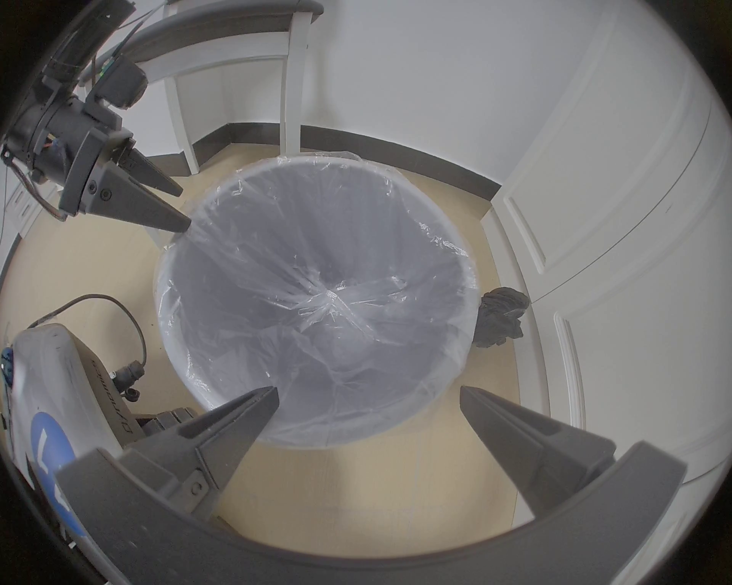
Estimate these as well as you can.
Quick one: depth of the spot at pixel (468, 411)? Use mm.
I'd estimate 82 millimetres.

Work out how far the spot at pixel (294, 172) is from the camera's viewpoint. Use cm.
It's 17.9 centimetres away.

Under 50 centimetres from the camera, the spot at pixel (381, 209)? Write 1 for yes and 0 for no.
1

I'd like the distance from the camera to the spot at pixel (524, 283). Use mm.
Looks like 414 millimetres.

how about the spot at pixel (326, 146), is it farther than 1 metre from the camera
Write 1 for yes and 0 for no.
0

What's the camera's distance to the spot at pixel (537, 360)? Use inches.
Around 13.1 inches.

